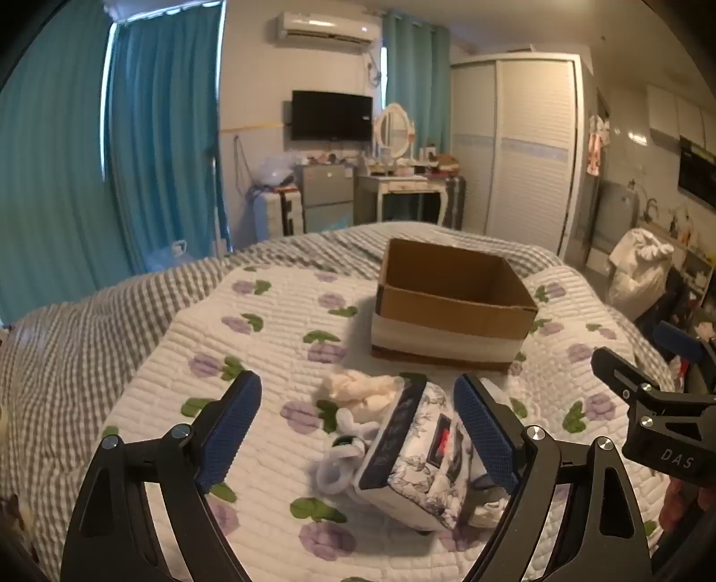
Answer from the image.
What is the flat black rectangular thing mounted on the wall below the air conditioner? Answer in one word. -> Television
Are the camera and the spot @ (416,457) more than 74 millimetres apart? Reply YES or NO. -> YES
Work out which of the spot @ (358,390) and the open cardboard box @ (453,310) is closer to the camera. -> the spot @ (358,390)
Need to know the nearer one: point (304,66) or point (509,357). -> point (509,357)
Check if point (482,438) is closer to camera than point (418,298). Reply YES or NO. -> YES
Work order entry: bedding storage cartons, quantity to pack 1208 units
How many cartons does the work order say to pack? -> 1208 units
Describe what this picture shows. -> A gripper reaches over a bed with a floral quilt, where a patterned pack and some other small items lie near an open cardboard box, in a room with teal curtains and a white wardrobe.
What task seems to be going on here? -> Packing items into a box
